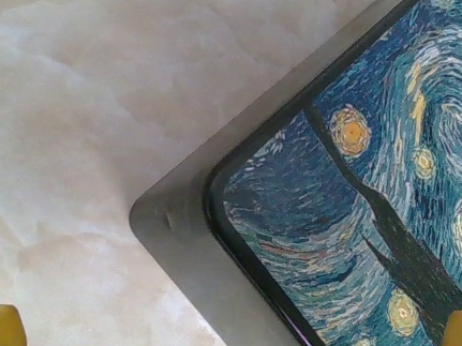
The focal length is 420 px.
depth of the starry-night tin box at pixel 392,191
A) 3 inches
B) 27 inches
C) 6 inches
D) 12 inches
C
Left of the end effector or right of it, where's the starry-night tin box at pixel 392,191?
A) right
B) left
A
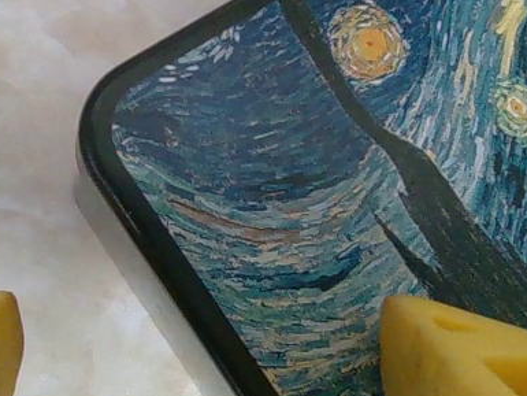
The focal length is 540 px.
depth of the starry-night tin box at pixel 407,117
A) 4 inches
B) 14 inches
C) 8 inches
A
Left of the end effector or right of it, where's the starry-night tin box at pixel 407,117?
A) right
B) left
A
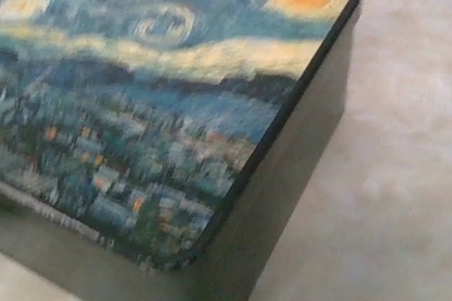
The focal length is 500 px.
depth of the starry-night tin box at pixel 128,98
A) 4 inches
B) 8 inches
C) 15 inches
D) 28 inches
B
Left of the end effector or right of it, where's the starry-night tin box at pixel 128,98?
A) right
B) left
B
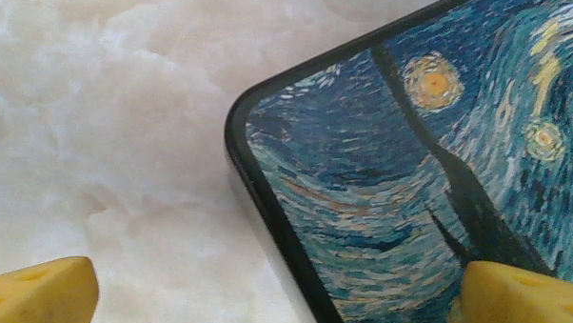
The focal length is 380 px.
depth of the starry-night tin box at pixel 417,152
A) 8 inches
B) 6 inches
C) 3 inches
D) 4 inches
D
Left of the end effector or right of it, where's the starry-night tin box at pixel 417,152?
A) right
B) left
A
